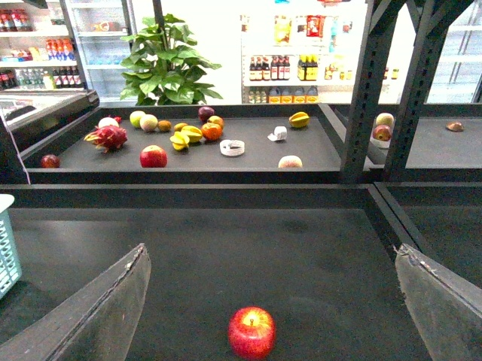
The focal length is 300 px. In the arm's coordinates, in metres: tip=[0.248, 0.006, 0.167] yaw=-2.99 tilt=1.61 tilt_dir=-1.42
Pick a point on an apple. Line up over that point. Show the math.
Apple: at (251, 332)
Where the gripper would land: below the picture
Gap right in the picture ≈ -0.002 m
Gap up in the picture ≈ 0.223 m
Picture right, in the arm's axes = (cos(yaw), sin(yaw)) = (cos(-2.99), sin(-2.99)) = (-0.989, -0.151)
Picture up, in the arm's axes = (-sin(yaw), cos(yaw)) = (0.151, -0.989)
Move = gap right × picture right + gap up × picture up = -0.002 × (-0.989, -0.151) + 0.223 × (0.151, -0.989) = (0.036, -0.220) m
Target = tip + move = (0.248, 0.006) + (0.036, -0.220) = (0.284, -0.214) m
Distance to move = √(0.036² + (-0.220)²) = 0.223 m
Already lined up (within 0.02 m)? 0.223 ≥ 0.02, so no
